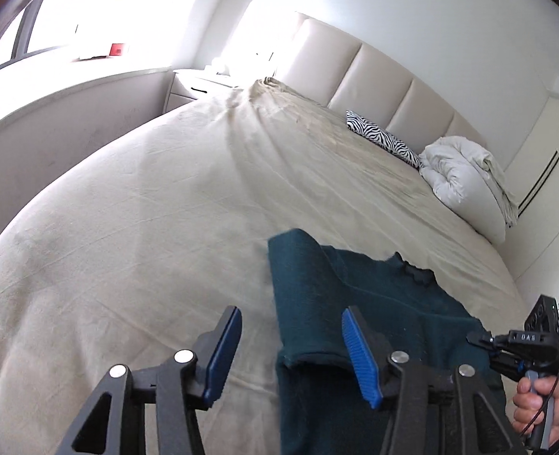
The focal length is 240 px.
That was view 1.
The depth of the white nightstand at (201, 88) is 1.400 metres.
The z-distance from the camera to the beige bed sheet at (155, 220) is 0.254 metres.
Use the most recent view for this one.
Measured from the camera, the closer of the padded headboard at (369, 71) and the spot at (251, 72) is the padded headboard at (369, 71).
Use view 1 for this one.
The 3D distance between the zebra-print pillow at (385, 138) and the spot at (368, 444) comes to 1.540 metres.
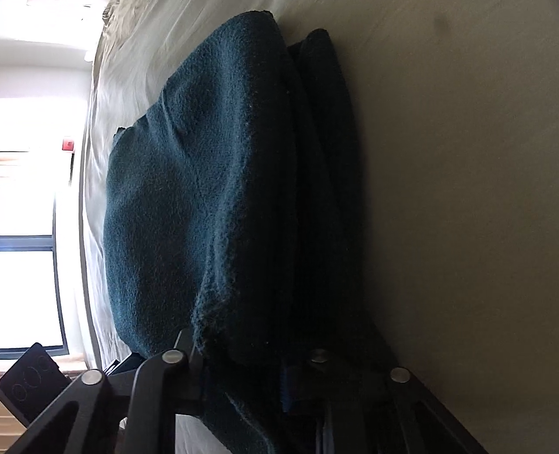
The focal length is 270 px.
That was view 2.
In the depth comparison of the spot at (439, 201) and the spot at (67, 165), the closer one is the spot at (439, 201).
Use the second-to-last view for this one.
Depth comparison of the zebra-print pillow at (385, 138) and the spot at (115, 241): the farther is the zebra-print pillow at (385, 138).
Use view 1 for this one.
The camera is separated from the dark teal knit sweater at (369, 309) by 0.264 metres.
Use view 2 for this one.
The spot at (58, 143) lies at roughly 1.810 metres from the camera.
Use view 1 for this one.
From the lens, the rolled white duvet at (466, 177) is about 0.935 metres away.
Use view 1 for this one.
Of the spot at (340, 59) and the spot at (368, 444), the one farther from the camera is the spot at (340, 59).
